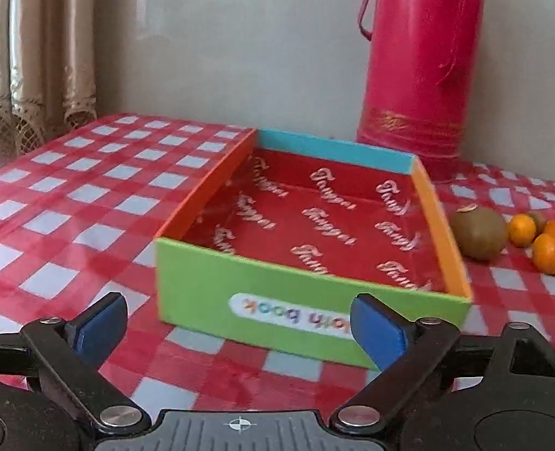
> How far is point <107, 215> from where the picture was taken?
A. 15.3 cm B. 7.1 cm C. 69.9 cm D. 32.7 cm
D
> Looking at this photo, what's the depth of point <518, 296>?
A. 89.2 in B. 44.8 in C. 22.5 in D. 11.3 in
D
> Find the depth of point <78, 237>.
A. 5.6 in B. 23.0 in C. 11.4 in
C
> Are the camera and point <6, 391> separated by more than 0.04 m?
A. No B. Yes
B
